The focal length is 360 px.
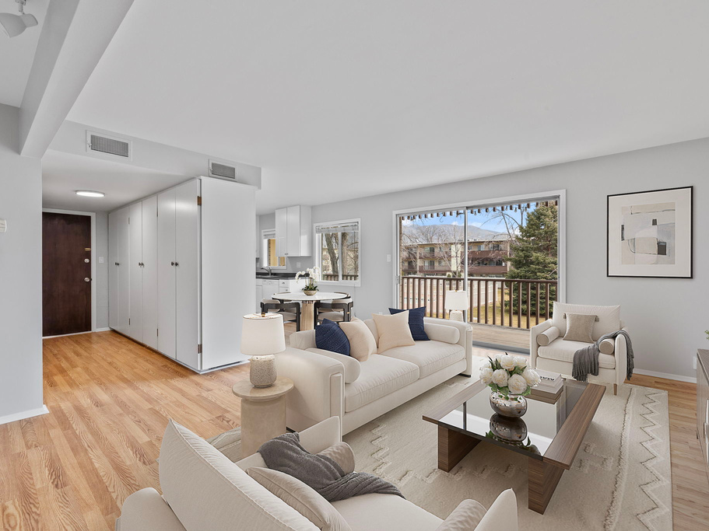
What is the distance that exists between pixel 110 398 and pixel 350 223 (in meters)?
4.74

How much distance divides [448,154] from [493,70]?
1768mm

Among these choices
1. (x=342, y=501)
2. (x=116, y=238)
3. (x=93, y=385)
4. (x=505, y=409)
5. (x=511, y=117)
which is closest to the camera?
(x=342, y=501)

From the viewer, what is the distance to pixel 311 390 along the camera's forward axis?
237 centimetres

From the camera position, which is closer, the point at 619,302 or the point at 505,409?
the point at 505,409

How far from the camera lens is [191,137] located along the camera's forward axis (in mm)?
3452

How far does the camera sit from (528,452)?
6.00ft

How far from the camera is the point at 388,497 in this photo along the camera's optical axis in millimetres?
1323

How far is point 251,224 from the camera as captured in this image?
14.5 feet

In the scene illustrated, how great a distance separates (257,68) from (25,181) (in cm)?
223

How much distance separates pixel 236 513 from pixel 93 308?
7.06 metres

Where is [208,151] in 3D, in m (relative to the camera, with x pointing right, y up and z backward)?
(-1.60, 1.25, -3.92)

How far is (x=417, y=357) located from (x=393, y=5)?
100.0 inches

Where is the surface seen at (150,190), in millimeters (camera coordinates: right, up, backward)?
(-2645, 978, -4609)

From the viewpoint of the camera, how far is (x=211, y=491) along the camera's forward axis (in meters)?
0.75

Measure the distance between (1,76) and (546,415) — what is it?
4215mm

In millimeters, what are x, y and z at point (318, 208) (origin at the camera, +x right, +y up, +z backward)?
(-764, 1198, -7572)

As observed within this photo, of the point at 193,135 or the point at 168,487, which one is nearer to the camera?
the point at 168,487

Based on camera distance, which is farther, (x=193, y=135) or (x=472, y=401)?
(x=193, y=135)

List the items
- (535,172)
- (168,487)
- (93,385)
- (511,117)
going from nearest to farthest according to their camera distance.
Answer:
(168,487)
(511,117)
(93,385)
(535,172)

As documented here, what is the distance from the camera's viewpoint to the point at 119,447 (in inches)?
94.7

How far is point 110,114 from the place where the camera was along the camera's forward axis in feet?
9.50

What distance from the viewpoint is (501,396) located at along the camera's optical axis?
2.19 metres
